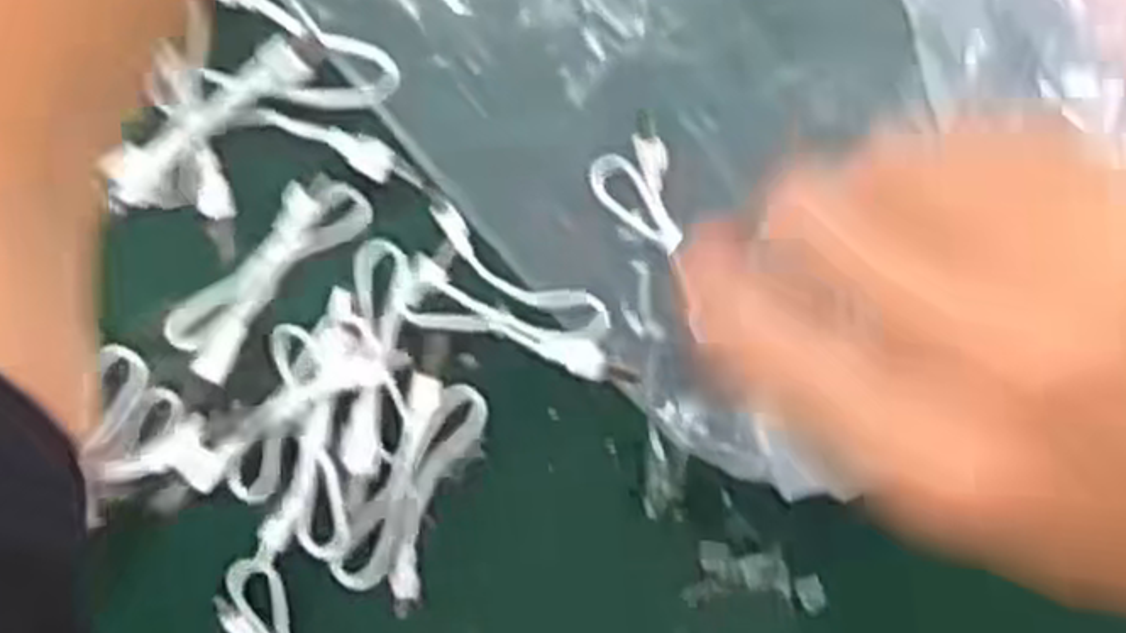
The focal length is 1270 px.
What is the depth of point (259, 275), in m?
0.351
